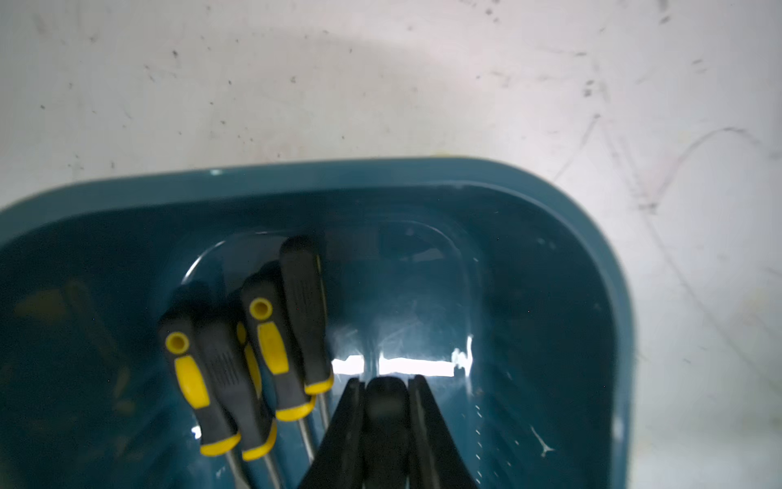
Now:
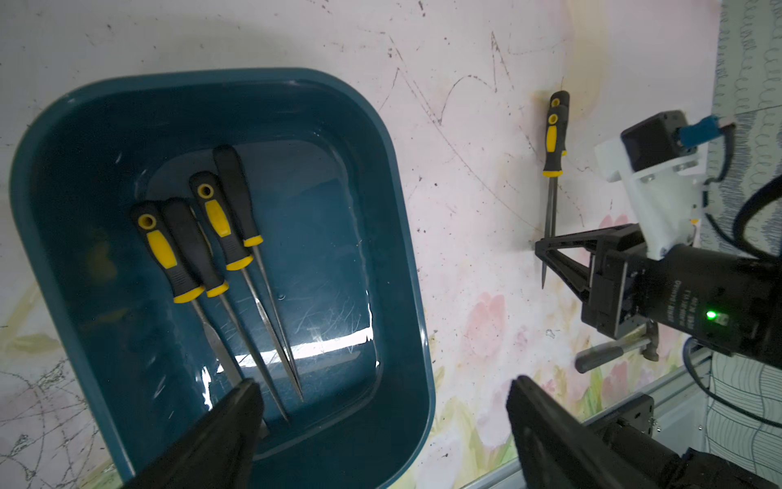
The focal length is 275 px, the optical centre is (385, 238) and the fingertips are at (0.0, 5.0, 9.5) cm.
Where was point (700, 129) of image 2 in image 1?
out of view
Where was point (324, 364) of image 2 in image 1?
out of view
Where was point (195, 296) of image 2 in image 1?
[229, 446]
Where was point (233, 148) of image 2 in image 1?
[313, 241]
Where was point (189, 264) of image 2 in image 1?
[226, 405]
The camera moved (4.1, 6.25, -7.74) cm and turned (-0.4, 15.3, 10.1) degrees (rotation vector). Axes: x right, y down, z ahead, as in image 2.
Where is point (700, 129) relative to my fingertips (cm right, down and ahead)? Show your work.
Same point in image 1: out of view, so can't triangulate
Depth by eye ~ 17.5 cm
Right of the camera ~ 20.1 cm
Down from the camera ~ -6.5 cm
Offset = (right, down, depth) - fingertips = (20.1, -6.5, 17.5) - (0.0, 5.0, 9.5) = (20.1, -11.5, 8.0) cm
Between the fingers? no
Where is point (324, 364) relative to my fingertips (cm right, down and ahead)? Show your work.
Same point in image 1: out of view, so can't triangulate
Depth by eye ~ 22.4 cm
Right of the camera ~ -5.0 cm
Down from the camera ~ 9.7 cm
Offset = (right, down, depth) - fingertips = (-5.0, 9.7, 22.4) - (0.0, 5.0, 9.5) = (-5.0, 4.7, 12.9) cm
Between the fingers? no
